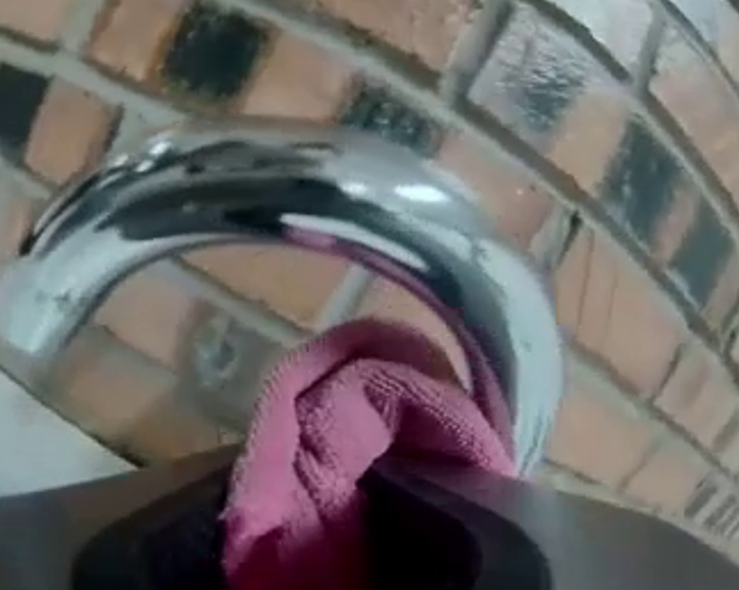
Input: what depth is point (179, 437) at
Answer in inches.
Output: about 6.8 inches
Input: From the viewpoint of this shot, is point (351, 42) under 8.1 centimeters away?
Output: no
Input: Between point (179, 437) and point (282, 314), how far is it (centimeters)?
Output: about 10.4 centimeters
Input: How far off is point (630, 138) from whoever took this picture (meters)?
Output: about 0.139 meters
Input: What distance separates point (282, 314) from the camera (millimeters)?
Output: about 153 millimeters
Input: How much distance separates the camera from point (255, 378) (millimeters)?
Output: about 163 millimeters
